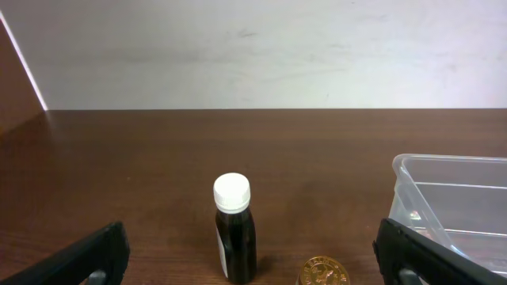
(1) If the frame were rotated by one half-turn, where would the dark bottle at (235, 229) sit relative to the gold-lidded jar, left or right?
Solution: right
(2) Which word, left or right, makes 'the gold-lidded jar is not to the ___ of the gripper' false from the camera's view?
Solution: right
